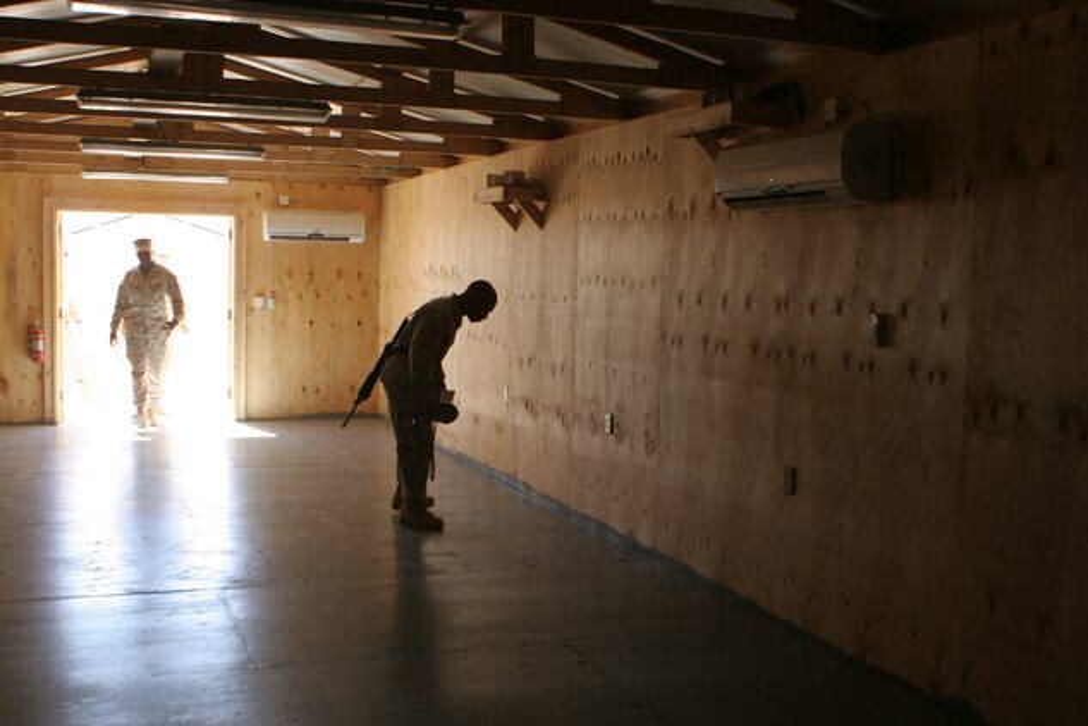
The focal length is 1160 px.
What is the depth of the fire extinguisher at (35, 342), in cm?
1039.8
